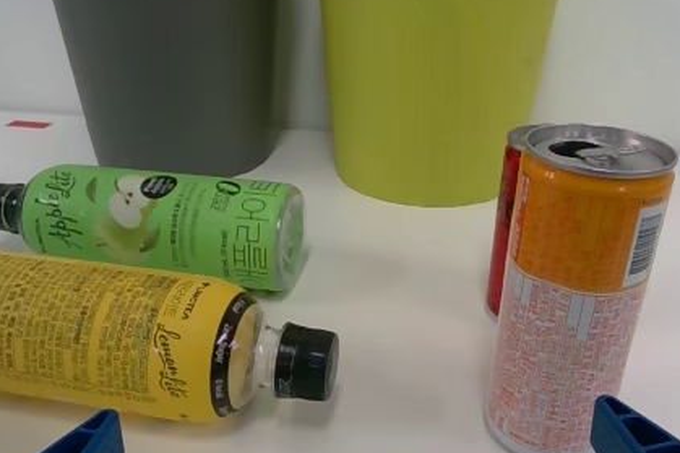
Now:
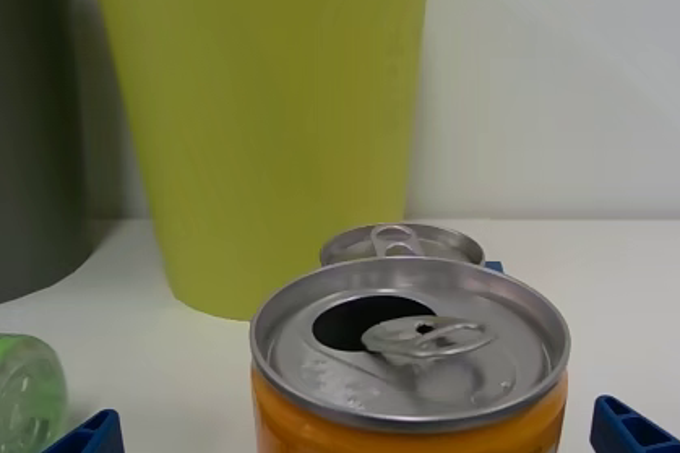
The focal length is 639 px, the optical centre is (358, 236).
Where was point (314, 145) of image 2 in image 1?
[472, 73]
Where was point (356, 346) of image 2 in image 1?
[572, 155]
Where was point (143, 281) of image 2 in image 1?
[317, 174]
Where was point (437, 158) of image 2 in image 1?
[548, 93]
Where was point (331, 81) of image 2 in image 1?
[491, 26]
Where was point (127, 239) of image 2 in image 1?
[294, 144]
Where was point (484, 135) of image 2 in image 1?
[590, 76]
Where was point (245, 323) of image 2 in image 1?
[403, 206]
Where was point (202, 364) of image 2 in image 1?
[378, 229]
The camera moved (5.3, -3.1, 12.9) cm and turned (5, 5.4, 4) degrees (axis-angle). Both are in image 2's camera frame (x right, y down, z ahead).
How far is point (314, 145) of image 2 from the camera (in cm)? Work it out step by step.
Match in image 1: (472, 73)
Lens distortion: small
Corrected for the turn = (472, 73) rotated by (-5, -5.4, -4) degrees = (400, 128)
Disparity in x = 400 - 314 = 86 px
Pixels from centre = 400 - 358 = 42 px
Depth = (focal length * move right - pixels from centre * move ahead) / disparity = (639 * 5.3 - 42 * 12.9) / 86 = (3386.7 - 541.8) / 86 = 2844.9 / 86 = 33.1 cm
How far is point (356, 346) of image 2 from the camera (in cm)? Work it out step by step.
Match in image 1: (572, 155)
Lens distortion: small
Corrected for the turn = (572, 155) rotated by (-5, -5.4, -4) degrees = (501, 200)
Disparity in y = 200 - 346 = -146 px
Pixels from centre = 200 - 236 = -36 px
Depth = (focal length * move down - pixels from centre * move ahead) / disparity = (639 * (-3.1) - (-36) * 12.9) / (-146) = (-1980.9 - (-464.4)) / (-146) = -1516.5 / (-146) = 10.4 cm
